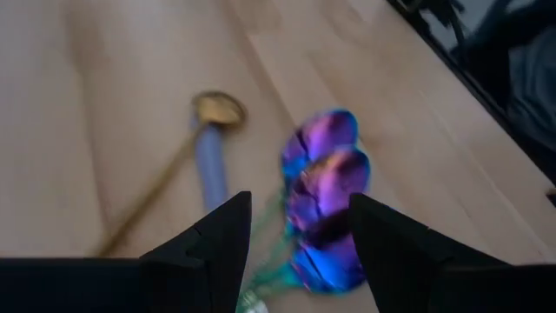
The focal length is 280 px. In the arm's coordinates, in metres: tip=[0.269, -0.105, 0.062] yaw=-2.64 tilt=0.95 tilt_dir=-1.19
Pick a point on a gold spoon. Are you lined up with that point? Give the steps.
Gold spoon: at (217, 108)
Spot straight below the gripper: (278, 257)
Gap right in the picture ~ -0.048 m
Gap up in the picture ~ 0.100 m
Picture right, in the arm's axes = (cos(yaw), sin(yaw)) = (cos(-2.64), sin(-2.64)) = (-0.877, -0.481)
Picture up, in the arm's axes = (-sin(yaw), cos(yaw)) = (0.481, -0.877)
Move = gap right * picture right + gap up * picture up = -0.048 * (-0.877, -0.481) + 0.100 * (0.481, -0.877) = (0.090, -0.065) m
Target = tip + move = (0.269, -0.105) + (0.090, -0.065) = (0.359, -0.170) m
Length of the move = sqrt(0.090**2 + (-0.065)**2) = 0.111 m
Lined up (within 0.02 m)? 0.111 >= 0.02, so no
